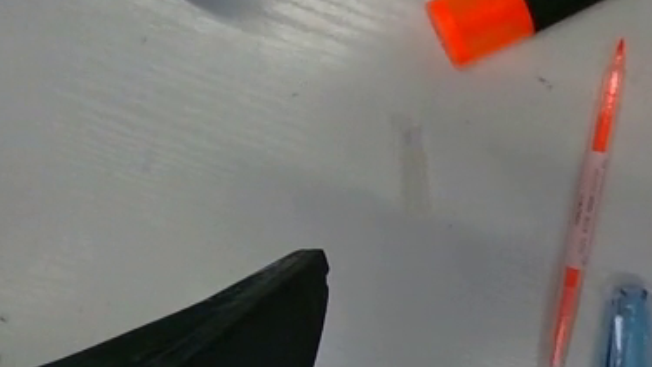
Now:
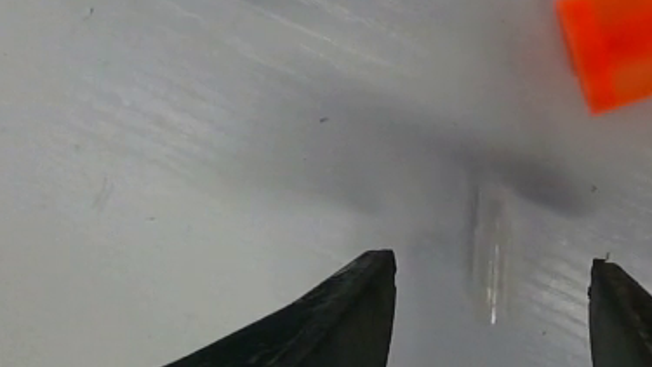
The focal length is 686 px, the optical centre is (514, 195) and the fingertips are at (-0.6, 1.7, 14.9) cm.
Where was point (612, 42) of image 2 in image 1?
[462, 25]
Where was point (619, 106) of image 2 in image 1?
[472, 64]
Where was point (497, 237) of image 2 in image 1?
[413, 157]
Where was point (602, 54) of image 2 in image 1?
[457, 33]
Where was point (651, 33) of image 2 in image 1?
[483, 19]
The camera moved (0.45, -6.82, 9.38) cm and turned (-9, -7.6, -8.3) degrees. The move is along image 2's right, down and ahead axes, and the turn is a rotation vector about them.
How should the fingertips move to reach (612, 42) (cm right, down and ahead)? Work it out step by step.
Same point in image 1: (462, 25)
Lens distortion: small
With the camera's turn undone = (462, 25) rotated by (9, 7.6, 8.3) degrees = (587, -94)
Disparity in y = -94 − 42 = -136 px
Pixels from centre = -94 − 195 = -289 px
Depth = (focal length × move down − pixels from centre × move ahead) / disparity = (686 × (-6.82) − (-289) × 9.38) / (-136) = (-4678.52 − (-2710.82)) / (-136) = -1967.7 / (-136) = 14.5 cm
Right of the camera = (x − centre x) × depth / focal length = (612 − 514) × 14.5 / 686 = 2.1 cm
Down from the camera = (y − centre y) × depth / focal length = (42 − 195) × 14.5 / 686 = -3.2 cm
From the fingertips = (right, down, depth) − fingertips = (2.1, -3.2, 14.5) − (-0.6, 1.7, 14.9) = (2.7, -4.9, -0.4) cm
Would the fingertips close on that exact spot? no
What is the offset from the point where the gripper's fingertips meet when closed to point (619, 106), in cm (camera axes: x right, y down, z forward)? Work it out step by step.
Same point in image 1: (472, 64)
Lens distortion: small
With the camera's turn undone = (472, 64) rotated by (9, 7.6, 8.3) degrees = (592, -51)
Disparity in y = -51 − 106 = -157 px
Pixels from centre = -51 − 195 = -246 px
Depth = (focal length × move down − pixels from centre × move ahead) / disparity = (686 × (-6.82) − (-246) × 9.38) / (-157) = (-4678.52 − (-2307.48)) / (-157) = -2371.04 / (-157) = 15.1 cm
Right of the camera = (x − centre x) × depth / focal length = (619 − 514) × 15.1 / 686 = 2.3 cm
Down from the camera = (y − centre y) × depth / focal length = (106 − 195) × 15.1 / 686 = -2.0 cm
From the fingertips = (right, down, depth) − fingertips = (2.3, -2.0, 15.1) − (-0.6, 1.7, 14.9) = (2.9, -3.7, 0.2) cm
Would the fingertips close on that exact spot? no
